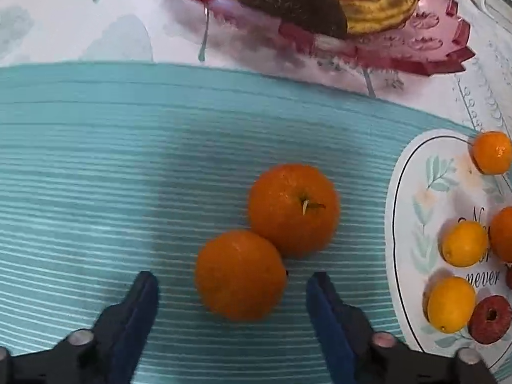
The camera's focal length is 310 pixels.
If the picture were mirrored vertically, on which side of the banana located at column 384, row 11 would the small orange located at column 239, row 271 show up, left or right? Left.
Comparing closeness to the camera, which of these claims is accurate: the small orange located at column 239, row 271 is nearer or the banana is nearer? The small orange is nearer.
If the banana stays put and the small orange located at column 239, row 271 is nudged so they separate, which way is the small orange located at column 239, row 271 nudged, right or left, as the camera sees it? Left.
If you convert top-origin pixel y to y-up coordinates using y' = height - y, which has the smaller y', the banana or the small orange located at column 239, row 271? The small orange.
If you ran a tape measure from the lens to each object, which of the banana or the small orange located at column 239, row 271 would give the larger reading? The banana.
